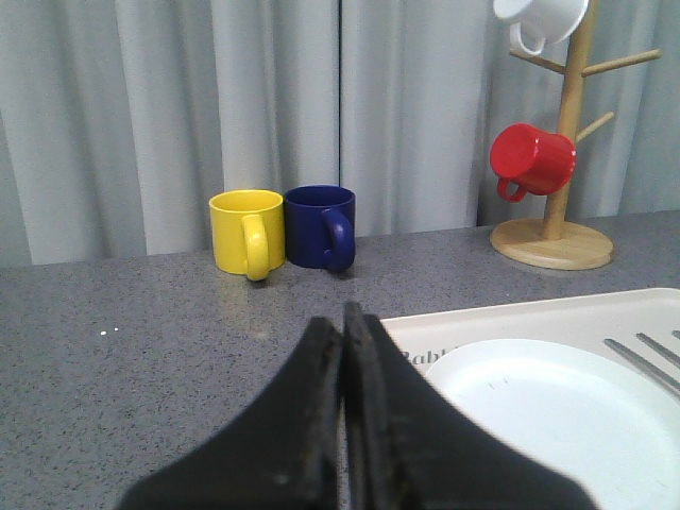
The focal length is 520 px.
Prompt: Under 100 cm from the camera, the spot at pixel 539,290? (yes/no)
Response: yes

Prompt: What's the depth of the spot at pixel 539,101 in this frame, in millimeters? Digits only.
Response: 721

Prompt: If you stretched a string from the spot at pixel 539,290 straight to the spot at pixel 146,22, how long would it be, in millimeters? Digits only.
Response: 531

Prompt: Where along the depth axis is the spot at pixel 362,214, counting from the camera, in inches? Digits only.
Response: 28.4

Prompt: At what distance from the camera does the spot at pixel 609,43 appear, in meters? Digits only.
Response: 0.709

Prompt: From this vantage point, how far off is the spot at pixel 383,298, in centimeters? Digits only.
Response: 56.5

